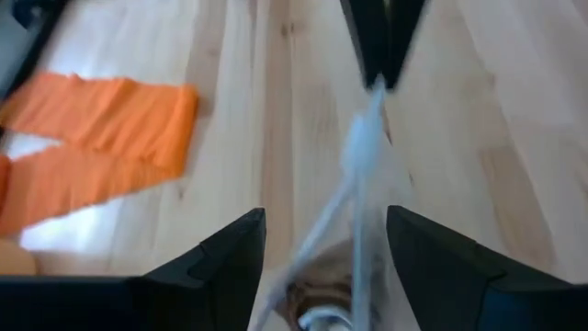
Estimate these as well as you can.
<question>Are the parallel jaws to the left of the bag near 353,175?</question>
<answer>yes</answer>
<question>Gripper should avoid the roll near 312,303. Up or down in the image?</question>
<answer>up</answer>
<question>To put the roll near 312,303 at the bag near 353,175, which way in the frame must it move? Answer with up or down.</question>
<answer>up</answer>
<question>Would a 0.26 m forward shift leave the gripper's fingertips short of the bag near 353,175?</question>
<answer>no</answer>
